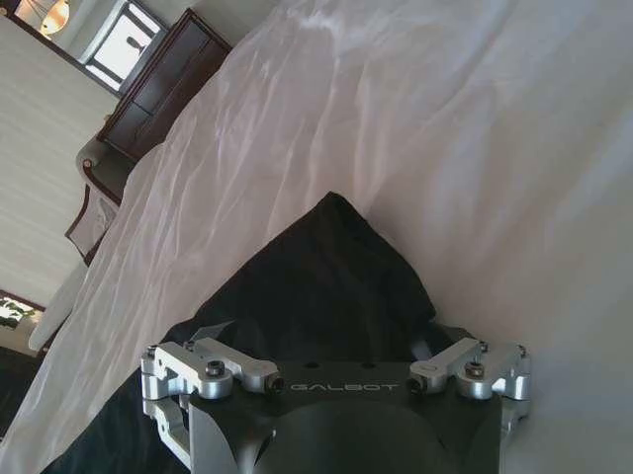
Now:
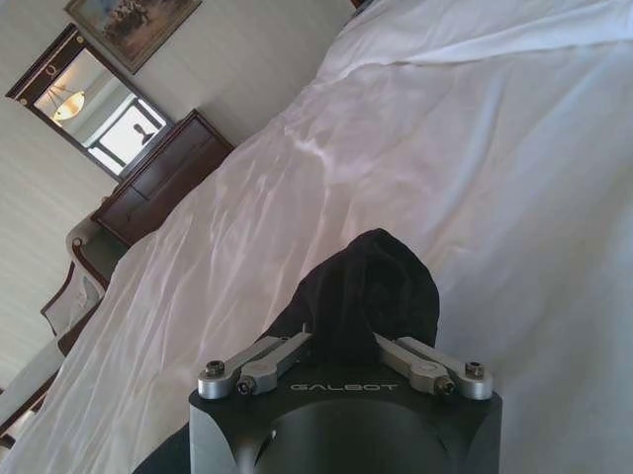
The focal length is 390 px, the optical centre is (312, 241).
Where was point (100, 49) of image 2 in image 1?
out of view
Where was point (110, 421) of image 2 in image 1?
[134, 312]
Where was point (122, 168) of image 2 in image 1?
[120, 83]
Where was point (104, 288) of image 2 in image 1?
[118, 205]
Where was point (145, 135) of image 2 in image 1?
[140, 48]
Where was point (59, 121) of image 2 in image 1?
[48, 35]
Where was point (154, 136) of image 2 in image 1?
[149, 45]
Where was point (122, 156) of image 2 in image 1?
[119, 73]
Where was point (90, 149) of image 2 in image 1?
[86, 66]
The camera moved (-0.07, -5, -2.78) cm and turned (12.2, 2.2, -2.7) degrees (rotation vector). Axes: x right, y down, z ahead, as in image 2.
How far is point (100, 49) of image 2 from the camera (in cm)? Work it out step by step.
Match in image 1: out of view, so can't triangulate
Depth ≈ 298.3 cm
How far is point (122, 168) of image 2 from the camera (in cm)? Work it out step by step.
Match in image 1: (120, 83)
Lens distortion: small
Corrected for the turn = (120, 83) rotated by (-12.2, -2.2, 2.7) degrees = (119, 163)
Parallax in y = 163 - 168 = -5 px, too small to triangulate
Depth ≈ 327.5 cm
